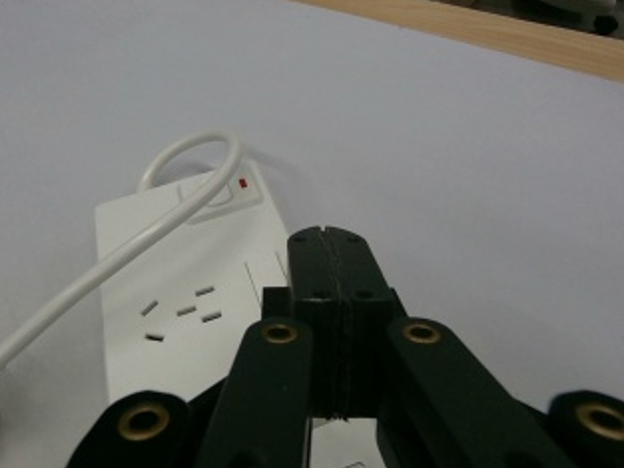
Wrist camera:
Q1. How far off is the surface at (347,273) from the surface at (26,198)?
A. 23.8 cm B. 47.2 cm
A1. A. 23.8 cm

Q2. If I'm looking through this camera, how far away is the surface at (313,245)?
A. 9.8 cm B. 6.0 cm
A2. A. 9.8 cm

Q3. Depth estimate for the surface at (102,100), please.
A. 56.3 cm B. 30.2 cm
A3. B. 30.2 cm

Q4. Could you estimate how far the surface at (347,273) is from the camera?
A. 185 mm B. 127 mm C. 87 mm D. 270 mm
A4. C. 87 mm

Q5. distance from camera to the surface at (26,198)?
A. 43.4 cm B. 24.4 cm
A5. B. 24.4 cm

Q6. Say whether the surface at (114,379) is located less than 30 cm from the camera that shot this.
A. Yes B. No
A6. A. Yes

